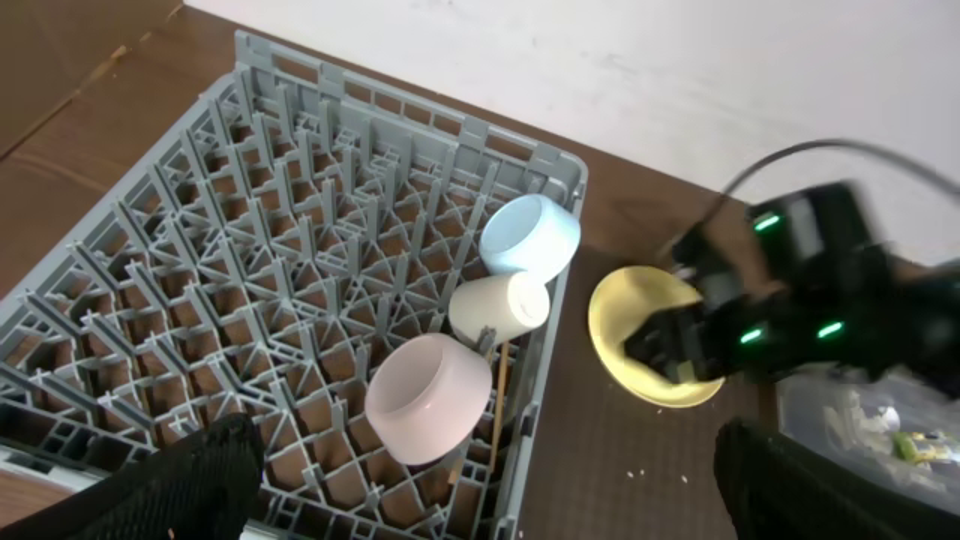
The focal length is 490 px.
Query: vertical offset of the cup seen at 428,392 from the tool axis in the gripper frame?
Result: down 7.5 inches
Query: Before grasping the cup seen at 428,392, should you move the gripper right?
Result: no
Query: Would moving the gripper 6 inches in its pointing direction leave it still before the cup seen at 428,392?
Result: yes
